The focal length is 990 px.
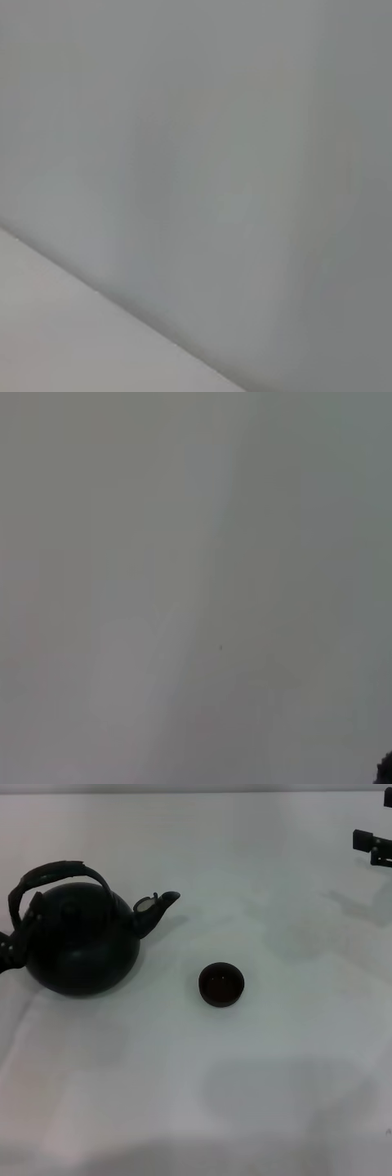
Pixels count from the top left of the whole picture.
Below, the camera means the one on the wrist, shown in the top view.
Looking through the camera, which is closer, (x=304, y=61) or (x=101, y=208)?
(x=304, y=61)

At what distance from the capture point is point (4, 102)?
805 mm

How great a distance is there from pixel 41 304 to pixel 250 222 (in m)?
0.202

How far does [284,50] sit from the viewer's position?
52.9cm

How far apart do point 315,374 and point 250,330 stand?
5.5cm

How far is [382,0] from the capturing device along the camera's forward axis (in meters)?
0.468

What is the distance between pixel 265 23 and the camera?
53.8cm

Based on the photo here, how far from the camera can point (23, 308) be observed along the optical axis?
0.700 meters

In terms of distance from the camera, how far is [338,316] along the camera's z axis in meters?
0.526

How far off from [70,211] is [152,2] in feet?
0.638

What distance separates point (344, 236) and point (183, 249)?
0.486 feet

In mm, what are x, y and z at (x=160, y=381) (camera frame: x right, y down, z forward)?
(-21, 111, 604)

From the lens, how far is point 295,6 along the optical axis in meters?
0.517

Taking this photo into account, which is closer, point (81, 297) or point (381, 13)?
point (381, 13)

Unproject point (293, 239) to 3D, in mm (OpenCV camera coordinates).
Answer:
(54, 24, 547)

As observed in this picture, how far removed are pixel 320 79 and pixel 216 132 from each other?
9.6 centimetres

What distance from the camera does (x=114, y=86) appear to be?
67.2 cm

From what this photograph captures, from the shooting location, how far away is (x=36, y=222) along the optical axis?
793mm

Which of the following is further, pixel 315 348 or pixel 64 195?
pixel 64 195

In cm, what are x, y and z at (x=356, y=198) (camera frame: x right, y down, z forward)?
(8.2, 0.1, 50.3)

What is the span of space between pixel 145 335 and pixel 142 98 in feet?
0.516
